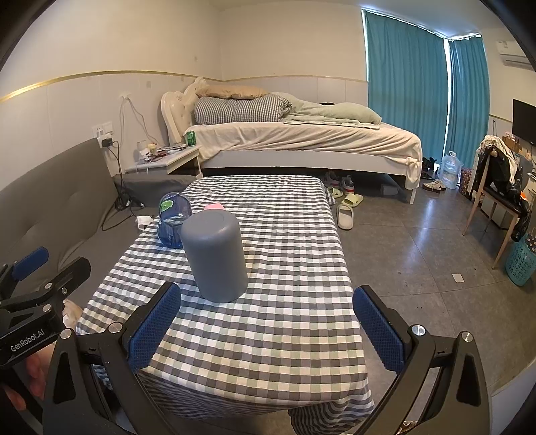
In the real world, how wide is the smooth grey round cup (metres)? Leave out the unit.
0.064
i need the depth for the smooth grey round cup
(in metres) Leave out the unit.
0.204
